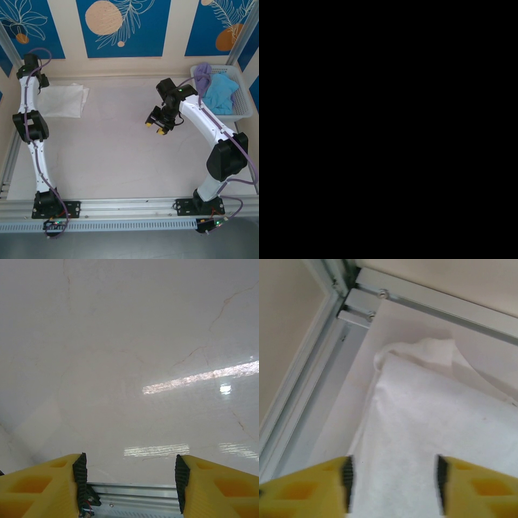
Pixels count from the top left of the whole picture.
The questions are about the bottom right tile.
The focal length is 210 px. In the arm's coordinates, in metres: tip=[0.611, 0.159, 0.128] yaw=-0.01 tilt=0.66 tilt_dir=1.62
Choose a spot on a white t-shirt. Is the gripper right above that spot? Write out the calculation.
White t-shirt: pixel (451, 421)
Where the gripper would land: (399, 450)
Gap right in the picture ≈ 0.048 m
Gap up in the picture ≈ 0.025 m
Picture right, in the arm's axes = (cos(yaw), sin(yaw)) = (cos(-0.01), sin(-0.01)) = (1.000, -0.010)
Picture up, in the arm's axes = (-sin(yaw), cos(yaw)) = (0.010, 1.000)
Move = gap right × picture right + gap up × picture up = 0.048 × (1.000, -0.010) + 0.025 × (0.010, 1.000) = (0.048, 0.025) m
Target = tip + move = (0.611, 0.159) + (0.048, 0.025) = (0.659, 0.184) m
Length of the move = √(0.048² + 0.025²) = 0.054 m
Lined up (within 0.02 m)? 0.054 ≥ 0.02, so no
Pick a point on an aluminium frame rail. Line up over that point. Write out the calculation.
Aluminium frame rail: pixel (297, 394)
Where the gripper would land: (399, 450)
Gap right in the picture ≈ -0.109 m
Gap up in the picture ≈ 0.057 m
Picture right, in the arm's axes = (cos(yaw), sin(yaw)) = (cos(-0.01), sin(-0.01)) = (1.000, -0.010)
Picture up, in the arm's axes = (-sin(yaw), cos(yaw)) = (0.010, 1.000)
Move = gap right × picture right + gap up × picture up = -0.109 × (1.000, -0.010) + 0.057 × (0.010, 1.000) = (-0.108, 0.058) m
Target = tip + move = (0.611, 0.159) + (-0.108, 0.058) = (0.503, 0.217) m
Length of the move = √((-0.108)² + 0.058²) = 0.123 m
Lined up before moving (within 0.02 m)? 0.123 ≥ 0.02, so no
